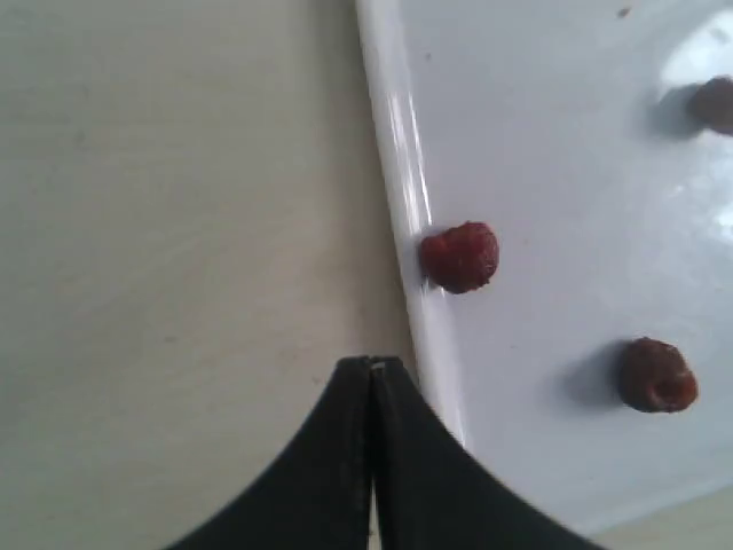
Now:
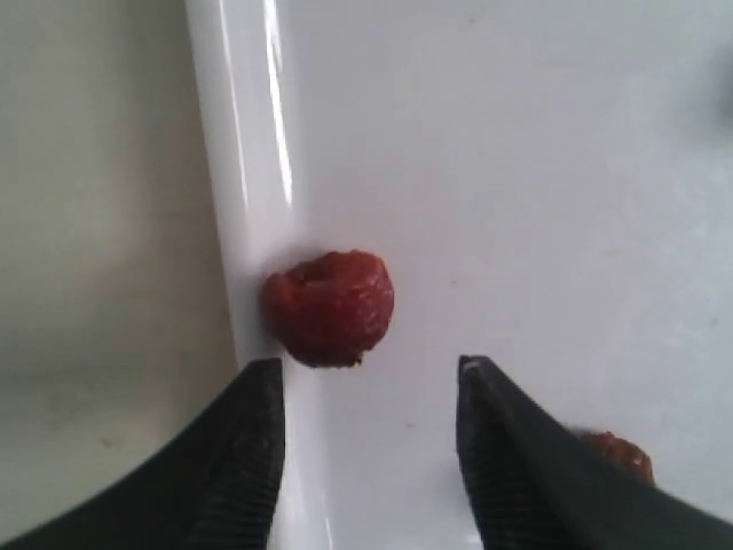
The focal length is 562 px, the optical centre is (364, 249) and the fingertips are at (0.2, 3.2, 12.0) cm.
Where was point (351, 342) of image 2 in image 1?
[476, 275]
